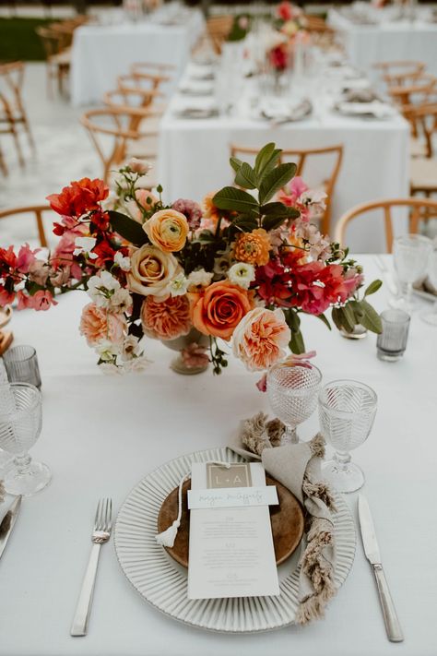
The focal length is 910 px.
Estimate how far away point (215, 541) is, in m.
1.106
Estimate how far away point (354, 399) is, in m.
1.290
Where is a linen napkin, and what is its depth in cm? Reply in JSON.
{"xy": [312, 501], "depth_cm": 115.3}
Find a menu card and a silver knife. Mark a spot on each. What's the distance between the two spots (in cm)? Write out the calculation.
Menu card: pixel (230, 532), depth ≈ 111.9 cm
Silver knife: pixel (378, 570), depth ≈ 110.7 cm
Gap in the image plane ≈ 18.5 cm
Depth gap = 111.9 − 110.7 = 1.2 cm
Distance = √(gap in the image plane² + depth gap²) = √(18.5² + 1.2²) = 18.5 cm
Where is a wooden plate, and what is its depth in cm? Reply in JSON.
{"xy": [277, 518], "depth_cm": 114.3}
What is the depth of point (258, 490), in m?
1.173
